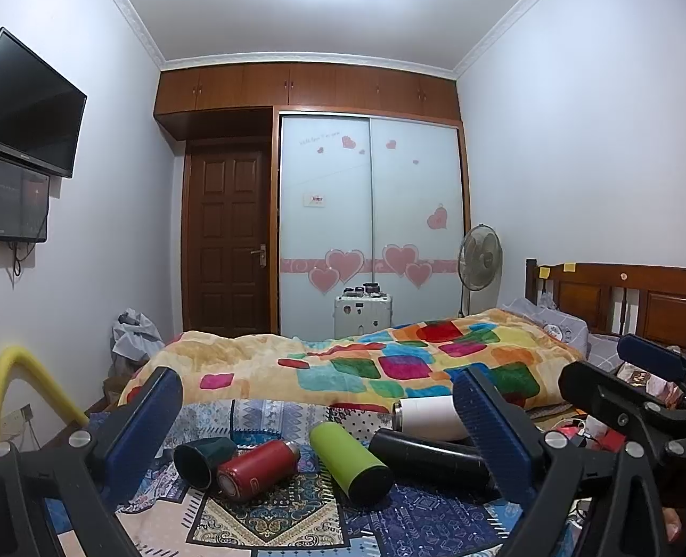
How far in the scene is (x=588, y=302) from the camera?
1268mm

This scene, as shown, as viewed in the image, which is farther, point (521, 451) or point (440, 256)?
point (440, 256)

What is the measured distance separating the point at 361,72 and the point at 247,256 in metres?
1.886

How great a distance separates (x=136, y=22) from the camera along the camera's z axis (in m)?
1.356

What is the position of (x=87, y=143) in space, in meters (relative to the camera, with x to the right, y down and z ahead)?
(-1.362, -0.735, 1.255)

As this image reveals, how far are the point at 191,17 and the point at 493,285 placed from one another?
2842 millimetres

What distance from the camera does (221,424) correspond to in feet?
2.134

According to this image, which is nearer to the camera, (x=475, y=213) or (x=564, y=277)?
(x=564, y=277)

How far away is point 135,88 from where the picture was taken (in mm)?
1666

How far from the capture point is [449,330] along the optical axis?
1.318 m

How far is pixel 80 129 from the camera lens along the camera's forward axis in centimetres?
115.5

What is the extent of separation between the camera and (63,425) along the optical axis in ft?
3.219

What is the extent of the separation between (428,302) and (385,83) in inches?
70.95

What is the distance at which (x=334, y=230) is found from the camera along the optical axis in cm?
238.1

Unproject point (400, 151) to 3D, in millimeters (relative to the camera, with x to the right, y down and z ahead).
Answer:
(463, -989, 2408)

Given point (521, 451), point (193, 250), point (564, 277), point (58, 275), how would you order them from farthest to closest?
point (193, 250) > point (564, 277) > point (58, 275) > point (521, 451)

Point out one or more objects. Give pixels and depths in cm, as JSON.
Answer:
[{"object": "lime green cup", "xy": [349, 459], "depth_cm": 38.5}, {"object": "colourful quilt", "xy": [398, 365], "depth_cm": 101.6}, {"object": "patterned blanket", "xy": [264, 529], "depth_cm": 29.9}, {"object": "red bottle", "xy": [257, 468], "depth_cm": 36.8}]

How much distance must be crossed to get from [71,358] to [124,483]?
1.708 m
